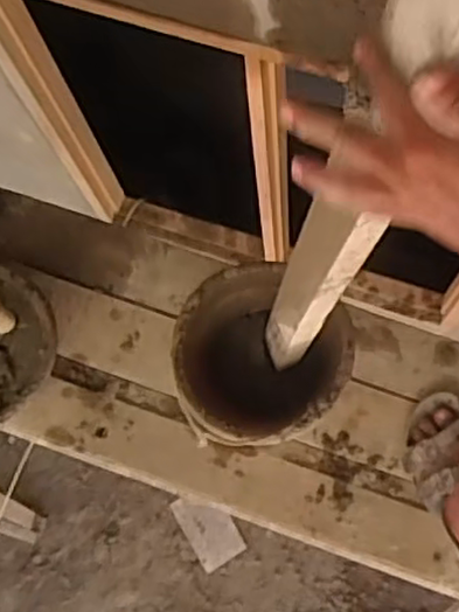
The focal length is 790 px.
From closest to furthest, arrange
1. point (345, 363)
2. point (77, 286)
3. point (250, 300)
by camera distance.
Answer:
point (345, 363), point (250, 300), point (77, 286)

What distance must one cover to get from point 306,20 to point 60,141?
1099 mm

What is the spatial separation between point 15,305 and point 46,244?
19.8 cm

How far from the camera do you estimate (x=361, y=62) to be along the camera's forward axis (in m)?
0.45

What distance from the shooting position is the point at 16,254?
1.42 m

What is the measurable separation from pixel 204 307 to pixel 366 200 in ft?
2.31

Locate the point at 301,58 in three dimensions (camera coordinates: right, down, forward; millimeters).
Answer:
(116, -396, 1234)

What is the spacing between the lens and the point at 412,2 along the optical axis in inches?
15.34

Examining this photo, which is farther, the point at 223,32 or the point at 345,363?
the point at 223,32

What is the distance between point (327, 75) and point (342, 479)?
25.05 inches

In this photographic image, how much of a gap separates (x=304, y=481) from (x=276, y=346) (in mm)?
233

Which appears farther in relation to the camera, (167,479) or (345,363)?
(167,479)

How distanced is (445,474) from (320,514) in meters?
0.20

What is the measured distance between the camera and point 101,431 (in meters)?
1.27

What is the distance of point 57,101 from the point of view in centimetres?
196.5

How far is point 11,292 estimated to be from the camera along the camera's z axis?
118.9 centimetres

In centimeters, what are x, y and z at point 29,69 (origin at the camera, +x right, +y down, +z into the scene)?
(-45.1, -53.9, 179.8)

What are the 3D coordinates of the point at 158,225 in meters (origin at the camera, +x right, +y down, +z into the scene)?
(-0.226, -0.260, 2.550)

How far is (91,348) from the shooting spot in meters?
1.33

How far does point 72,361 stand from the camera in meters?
1.33

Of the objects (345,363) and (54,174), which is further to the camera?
(54,174)

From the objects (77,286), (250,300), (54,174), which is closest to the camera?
(250,300)

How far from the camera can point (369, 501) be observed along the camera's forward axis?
3.907 ft
